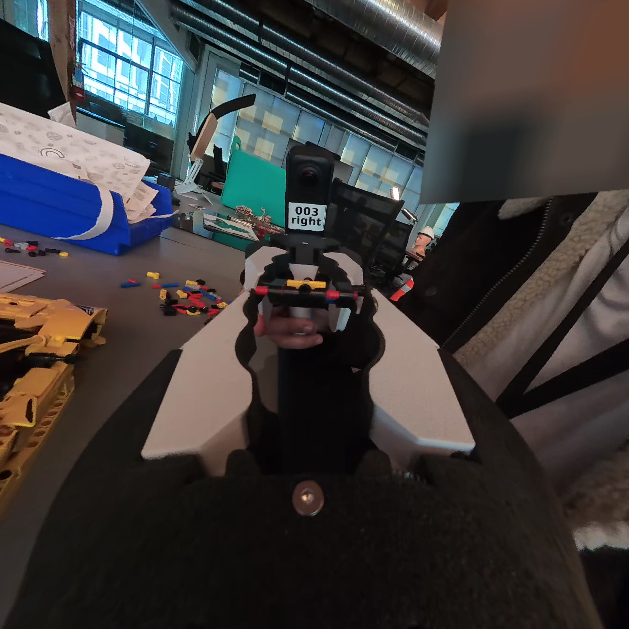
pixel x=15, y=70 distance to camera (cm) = 94.8
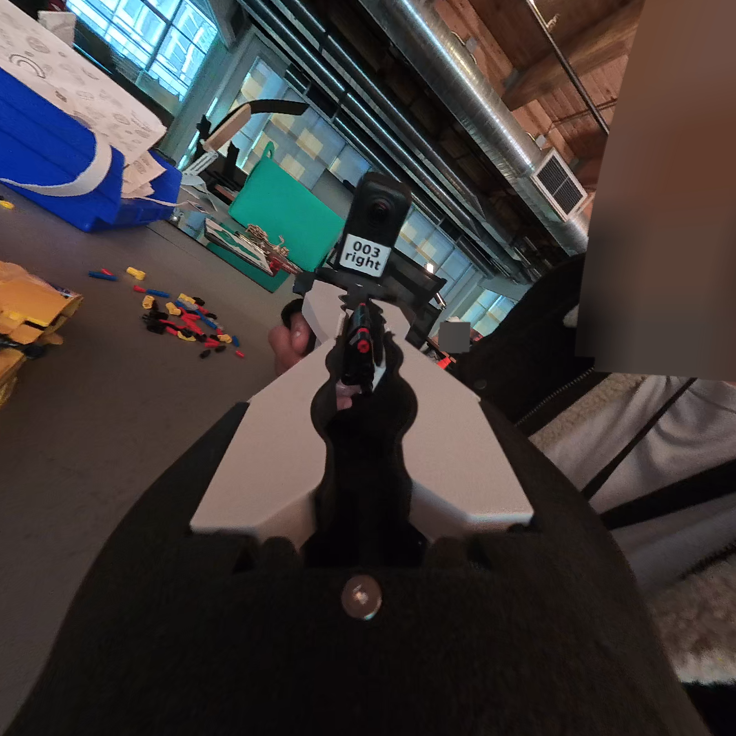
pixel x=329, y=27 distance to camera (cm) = 425.2
